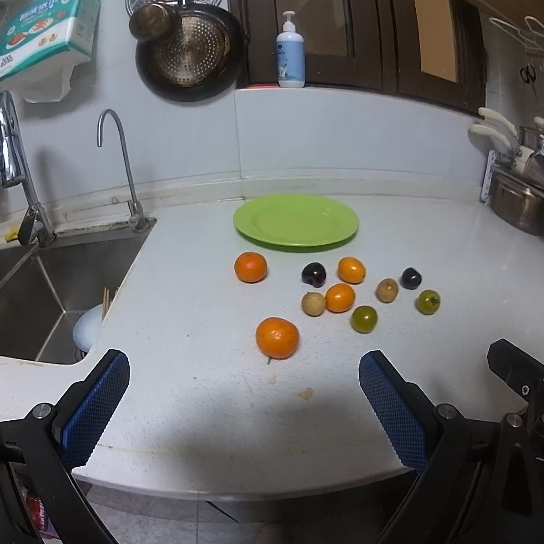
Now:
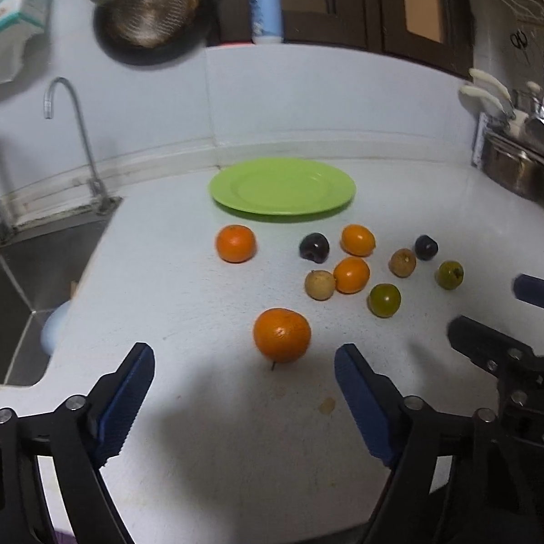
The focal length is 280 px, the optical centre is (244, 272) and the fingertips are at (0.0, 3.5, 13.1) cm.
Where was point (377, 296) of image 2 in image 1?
[358, 315]
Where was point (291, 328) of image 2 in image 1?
[283, 332]
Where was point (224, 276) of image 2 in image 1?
[239, 292]
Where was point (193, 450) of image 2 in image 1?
[199, 416]
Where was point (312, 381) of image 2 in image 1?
[297, 374]
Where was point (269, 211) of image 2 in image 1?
[281, 242]
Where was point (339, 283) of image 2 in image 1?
[328, 303]
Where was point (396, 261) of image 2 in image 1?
[381, 289]
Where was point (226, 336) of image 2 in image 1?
[235, 337]
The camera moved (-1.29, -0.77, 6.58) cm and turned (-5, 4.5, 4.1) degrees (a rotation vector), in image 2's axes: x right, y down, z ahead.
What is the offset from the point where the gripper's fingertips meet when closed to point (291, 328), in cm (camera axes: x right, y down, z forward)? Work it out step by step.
Same point in image 1: (283, 332)
Lens distortion: small
With the camera's turn undone = (283, 332) rotated by (5, -4.5, -4.1) degrees = (264, 304)
Parallax in x = 264 - 291 = -27 px
Pixels from centre = 264 - 244 = 20 px
Depth = (focal length × move right - pixels from centre × move ahead) / parallax = (280 × (-1.29) - 20 × 6.58) / (-27) = (-361.2 - 131.6) / (-27) = -492.8 / (-27) = 18.3 cm
Right of the camera ≈ 3.2 cm
Down from the camera ≈ 3.8 cm
Offset = (right, down, depth) - fingertips = (3.2, 3.8, 18.3) - (0.0, 3.5, 13.1) = (3.2, 0.3, 5.2) cm
Between the fingers? no
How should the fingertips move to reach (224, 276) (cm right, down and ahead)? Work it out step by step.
Same point in image 1: (239, 292)
Lens distortion: small
With the camera's turn undone = (239, 292) rotated by (5, -4.5, -4.1) degrees = (218, 269)
Parallax in y = 269 - 276 = -7 px, too small to triangulate
Depth by eye ≈ 27.1 cm
Right of the camera = (x - centre x) × depth / focal length = (224 - 244) × 27.1 / 280 = -1.9 cm
Down from the camera = (y - centre y) × depth / focal length = (276 - 272) × 27.1 / 280 = 0.4 cm
Offset = (right, down, depth) - fingertips = (-1.9, 0.4, 27.1) - (0.0, 3.5, 13.1) = (-1.9, -3.1, 14.0) cm
Between the fingers? no
